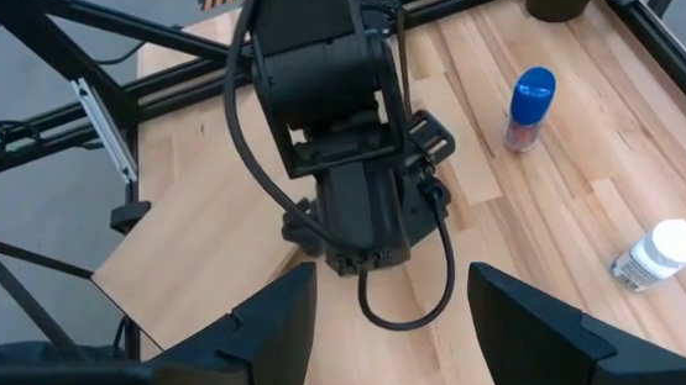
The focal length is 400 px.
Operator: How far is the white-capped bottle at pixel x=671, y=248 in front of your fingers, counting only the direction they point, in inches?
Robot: 8.3 in
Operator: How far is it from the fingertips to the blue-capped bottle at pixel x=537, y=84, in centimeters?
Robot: 39.0 cm
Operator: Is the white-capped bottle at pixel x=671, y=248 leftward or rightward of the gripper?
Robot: Right
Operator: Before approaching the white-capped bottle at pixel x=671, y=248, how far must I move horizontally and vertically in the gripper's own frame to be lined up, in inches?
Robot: 10.1 in to the right, 3.8 in down
